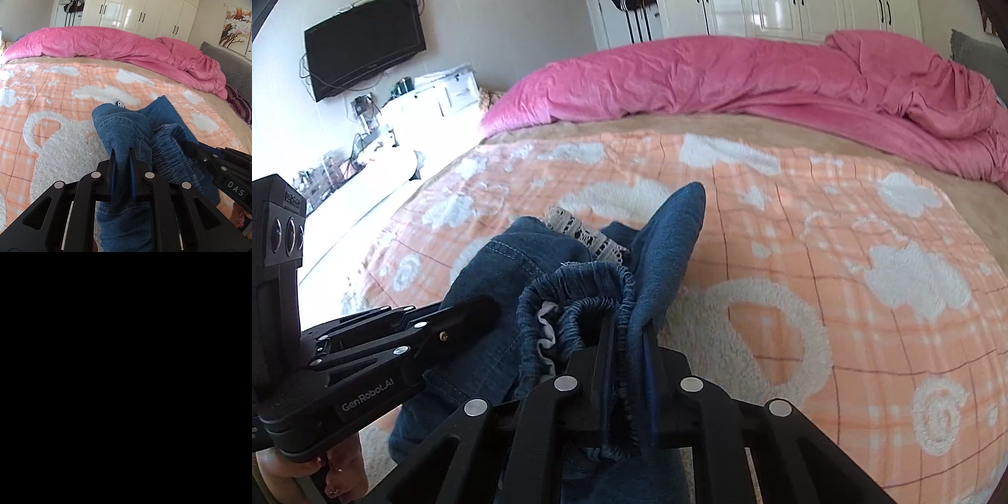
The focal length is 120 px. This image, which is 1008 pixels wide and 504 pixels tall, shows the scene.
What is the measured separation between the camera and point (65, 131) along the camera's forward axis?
0.190 metres

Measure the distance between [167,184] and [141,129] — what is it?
8.0 centimetres

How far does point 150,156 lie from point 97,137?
0.356ft

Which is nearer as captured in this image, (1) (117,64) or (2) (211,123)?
(2) (211,123)

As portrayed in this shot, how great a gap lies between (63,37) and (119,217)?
0.752m

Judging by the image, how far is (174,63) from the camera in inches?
24.59

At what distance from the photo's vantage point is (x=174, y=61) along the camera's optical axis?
2.050 ft

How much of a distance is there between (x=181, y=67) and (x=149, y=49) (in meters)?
0.223

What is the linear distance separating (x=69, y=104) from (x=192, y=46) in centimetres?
96.7

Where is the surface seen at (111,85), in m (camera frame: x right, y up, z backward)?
(-0.044, 0.124, -0.347)

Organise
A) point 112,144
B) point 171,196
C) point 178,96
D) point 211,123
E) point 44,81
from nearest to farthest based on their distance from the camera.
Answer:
point 171,196, point 112,144, point 44,81, point 211,123, point 178,96

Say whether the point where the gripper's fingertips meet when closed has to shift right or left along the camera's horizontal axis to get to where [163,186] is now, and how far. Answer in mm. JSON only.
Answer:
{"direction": "right", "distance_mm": 29}

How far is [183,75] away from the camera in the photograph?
24.42 inches

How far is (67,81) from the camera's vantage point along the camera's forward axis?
30.5 cm

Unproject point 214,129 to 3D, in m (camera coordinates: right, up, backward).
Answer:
(0.309, -0.014, -0.333)

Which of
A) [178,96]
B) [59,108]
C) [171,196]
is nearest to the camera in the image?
[171,196]

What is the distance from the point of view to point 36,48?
0.417 metres

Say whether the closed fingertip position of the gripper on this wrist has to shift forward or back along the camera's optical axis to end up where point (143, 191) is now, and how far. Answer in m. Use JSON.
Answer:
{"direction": "back", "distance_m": 0.063}

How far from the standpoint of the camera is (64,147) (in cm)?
16.9

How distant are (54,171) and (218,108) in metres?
0.774

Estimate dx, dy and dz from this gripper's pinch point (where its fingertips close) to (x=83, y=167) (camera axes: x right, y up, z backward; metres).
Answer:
(-0.055, -0.028, -0.026)

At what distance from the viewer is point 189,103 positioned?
16.07 inches

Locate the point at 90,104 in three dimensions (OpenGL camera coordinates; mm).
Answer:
(-81, 50, -260)

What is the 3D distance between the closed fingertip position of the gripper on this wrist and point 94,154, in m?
0.065

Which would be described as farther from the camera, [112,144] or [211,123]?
[211,123]

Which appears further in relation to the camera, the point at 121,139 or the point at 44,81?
the point at 44,81

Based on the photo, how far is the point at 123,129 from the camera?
0.125 meters
